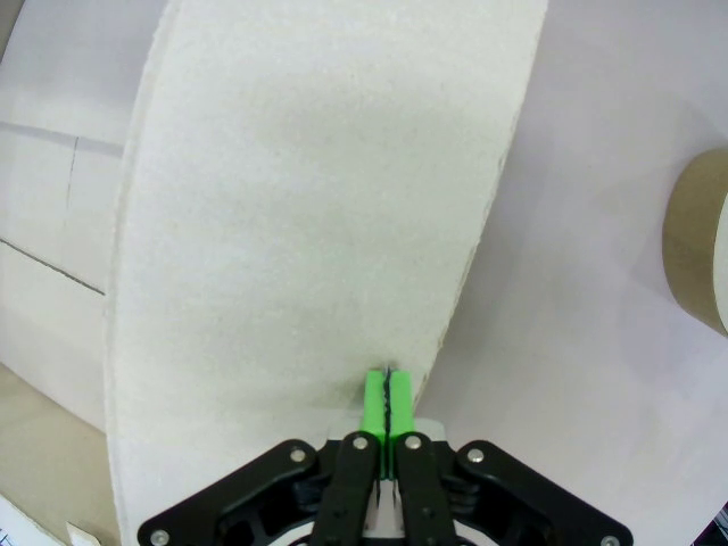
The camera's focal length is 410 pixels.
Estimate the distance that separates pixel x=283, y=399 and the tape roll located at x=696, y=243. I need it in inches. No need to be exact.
8 inches.
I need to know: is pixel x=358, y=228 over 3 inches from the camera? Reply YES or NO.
YES.
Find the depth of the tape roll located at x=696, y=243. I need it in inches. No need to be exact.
6 inches.
